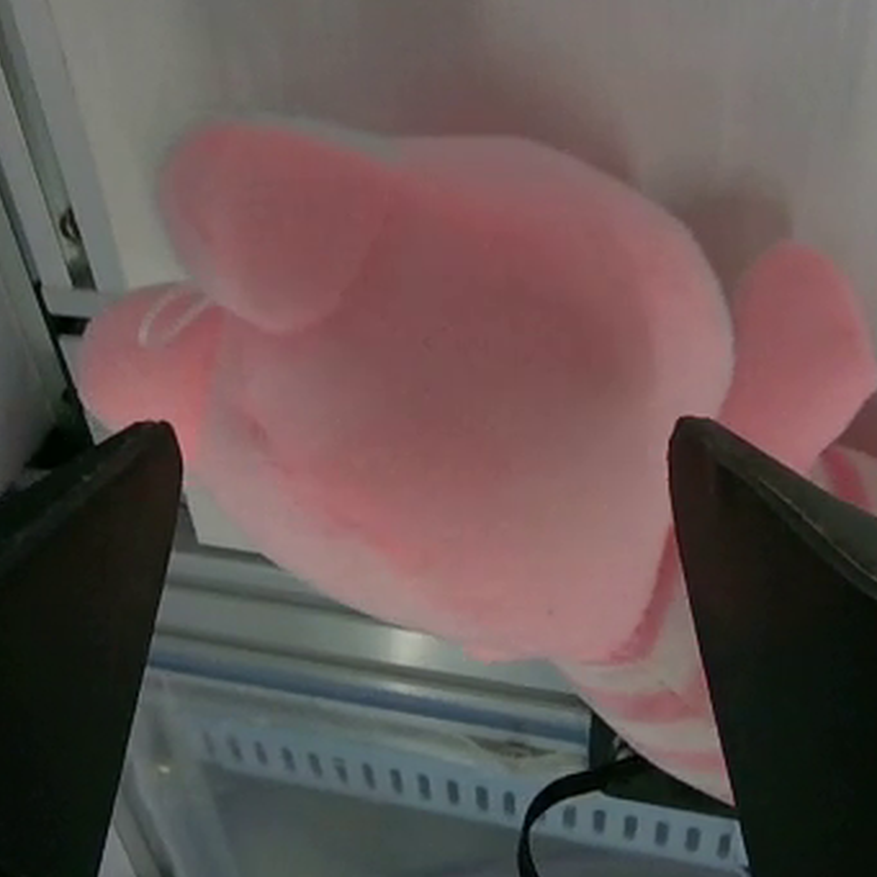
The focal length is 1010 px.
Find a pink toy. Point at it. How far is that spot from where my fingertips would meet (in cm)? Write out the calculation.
Where the fingertips would meet: at (420, 447), depth ≈ 14.9 cm
Pink toy: at (433, 353), depth ≈ 15.5 cm
Ahead = object depth − fingertip depth = 15.5 − 14.9 = 0.6 cm
Right of the fingertips ≈ 0.2 cm
Down from the fingertips ≈ -1.4 cm
Straight-line distance = √(ahead² + right² + down²) = √(0.6² + 0.2² + (-1.4)²) = 1.5 cm
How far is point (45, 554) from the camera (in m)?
0.099
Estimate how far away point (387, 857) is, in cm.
42.5
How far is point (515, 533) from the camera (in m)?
0.163
